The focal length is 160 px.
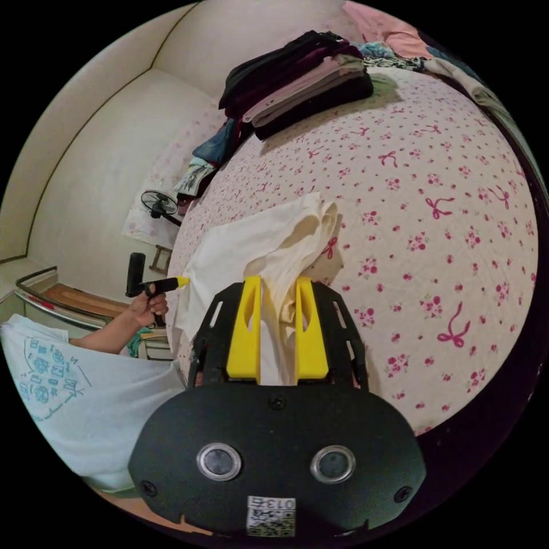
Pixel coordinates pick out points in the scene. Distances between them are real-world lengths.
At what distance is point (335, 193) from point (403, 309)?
5.37 inches

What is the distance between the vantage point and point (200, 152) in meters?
0.539

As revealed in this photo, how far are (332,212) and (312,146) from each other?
166mm

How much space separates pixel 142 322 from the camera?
0.286 metres

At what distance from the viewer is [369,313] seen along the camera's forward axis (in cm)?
10.9

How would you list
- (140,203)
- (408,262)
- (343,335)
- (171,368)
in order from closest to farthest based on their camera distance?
(343,335) → (408,262) → (171,368) → (140,203)

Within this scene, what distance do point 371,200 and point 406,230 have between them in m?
0.047

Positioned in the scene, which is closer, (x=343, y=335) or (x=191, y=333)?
(x=343, y=335)

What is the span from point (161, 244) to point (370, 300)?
194.7 cm

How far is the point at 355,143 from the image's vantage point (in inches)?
5.95

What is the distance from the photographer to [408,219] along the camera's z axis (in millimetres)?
100

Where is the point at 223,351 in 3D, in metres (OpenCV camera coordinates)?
(-0.024, 0.033, 0.067)

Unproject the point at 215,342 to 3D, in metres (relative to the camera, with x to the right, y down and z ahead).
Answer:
(-0.029, 0.030, 0.070)

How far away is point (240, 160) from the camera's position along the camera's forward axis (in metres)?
0.417

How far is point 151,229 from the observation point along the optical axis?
1371 millimetres

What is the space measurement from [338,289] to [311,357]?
3.19 inches

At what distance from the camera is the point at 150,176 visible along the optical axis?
1.231m

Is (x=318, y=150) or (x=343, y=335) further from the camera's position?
(x=318, y=150)

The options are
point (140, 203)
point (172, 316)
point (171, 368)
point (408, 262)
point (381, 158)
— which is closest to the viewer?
point (408, 262)

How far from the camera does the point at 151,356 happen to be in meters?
0.616

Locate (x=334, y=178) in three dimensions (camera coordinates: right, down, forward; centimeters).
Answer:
(6.9, -12.0, 16.2)

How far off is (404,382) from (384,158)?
0.694ft

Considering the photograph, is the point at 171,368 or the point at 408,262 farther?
the point at 171,368
